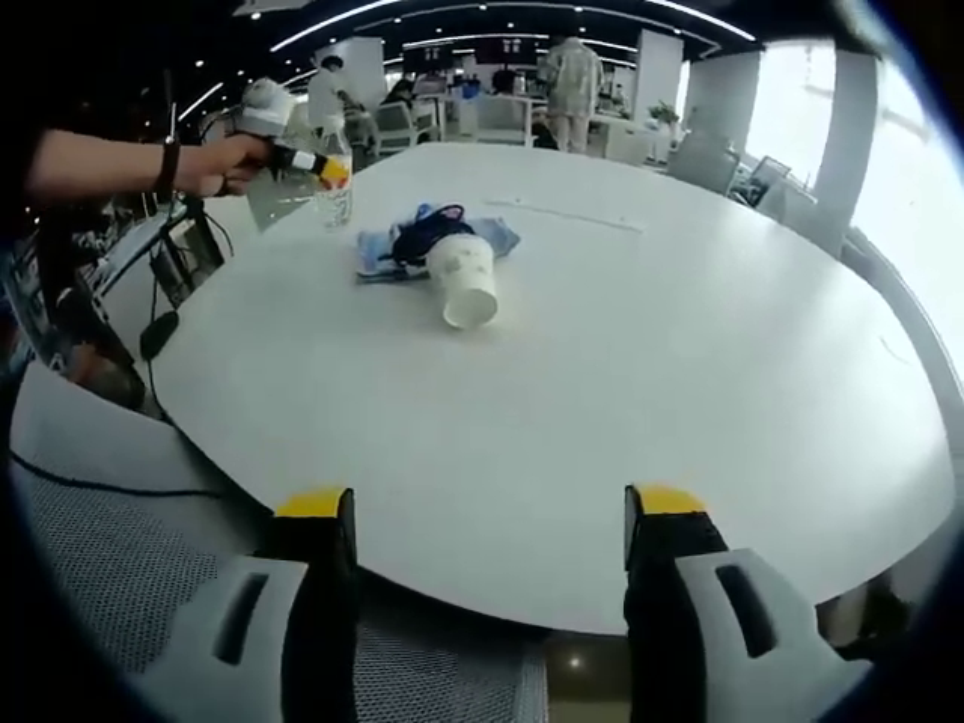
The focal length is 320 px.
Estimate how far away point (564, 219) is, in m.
0.498
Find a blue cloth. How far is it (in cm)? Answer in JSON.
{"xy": [377, 270], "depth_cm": 36.9}
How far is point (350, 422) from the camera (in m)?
0.242
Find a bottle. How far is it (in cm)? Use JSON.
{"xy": [333, 196], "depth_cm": 36.6}
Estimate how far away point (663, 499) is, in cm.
8.7
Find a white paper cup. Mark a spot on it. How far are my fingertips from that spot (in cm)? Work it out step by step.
Where the fingertips would meet: pixel (513, 486), depth: about 12.8 cm
White paper cup: pixel (460, 259), depth: about 29.4 cm
Forward = object depth - fingertip depth = 29.4 - 12.8 = 16.6 cm
Right of the fingertips: about -3.7 cm
Down from the fingertips: about -14.8 cm
Distance = sqrt(forward^2 + right^2 + down^2) = sqrt(16.6^2 + (-3.7)^2 + (-14.8)^2) = 22.5 cm
